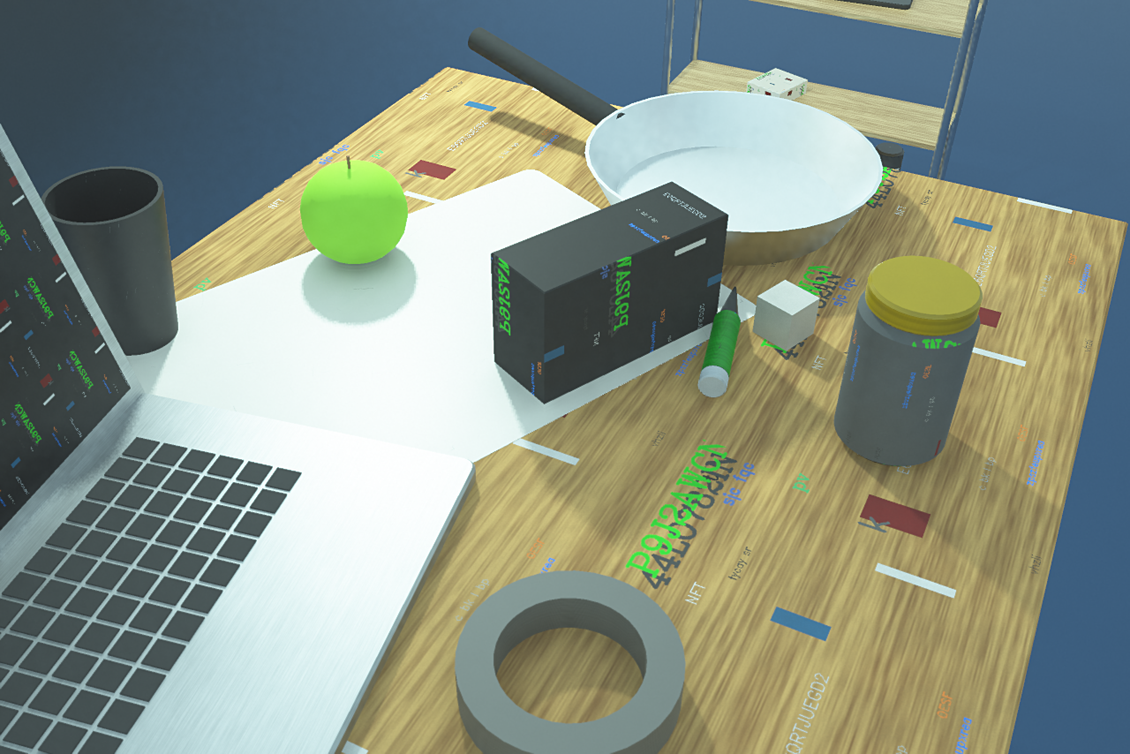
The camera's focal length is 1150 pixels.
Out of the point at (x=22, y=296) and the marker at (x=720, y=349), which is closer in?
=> the point at (x=22, y=296)
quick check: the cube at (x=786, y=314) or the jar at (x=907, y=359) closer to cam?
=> the jar
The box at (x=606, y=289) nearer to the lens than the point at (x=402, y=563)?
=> no
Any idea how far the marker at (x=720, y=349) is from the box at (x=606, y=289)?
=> approx. 96 millimeters
